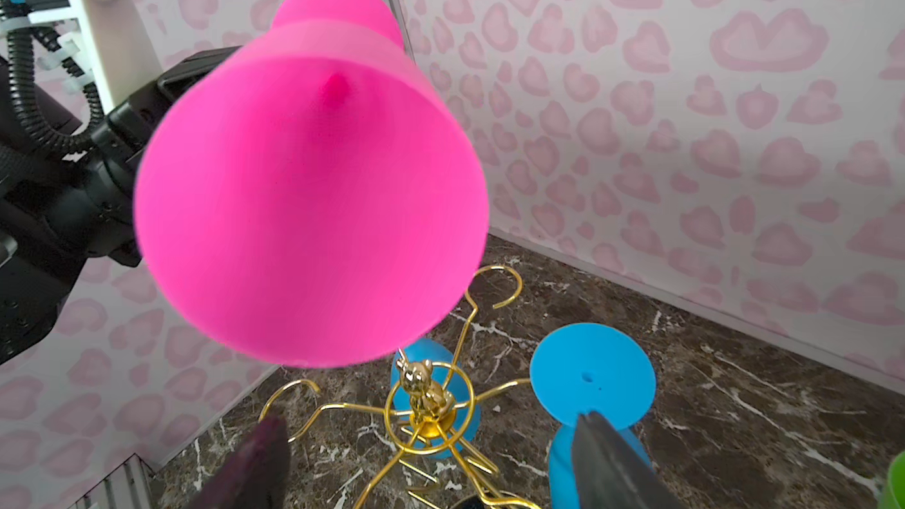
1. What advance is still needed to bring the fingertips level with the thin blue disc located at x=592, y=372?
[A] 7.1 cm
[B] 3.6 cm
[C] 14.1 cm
[C]
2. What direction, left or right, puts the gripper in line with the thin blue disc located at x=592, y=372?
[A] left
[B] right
[B]
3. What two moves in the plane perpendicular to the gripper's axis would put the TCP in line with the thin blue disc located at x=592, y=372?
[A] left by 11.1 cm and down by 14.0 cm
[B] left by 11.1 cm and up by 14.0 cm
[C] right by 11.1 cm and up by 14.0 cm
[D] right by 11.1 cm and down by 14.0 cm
[D]
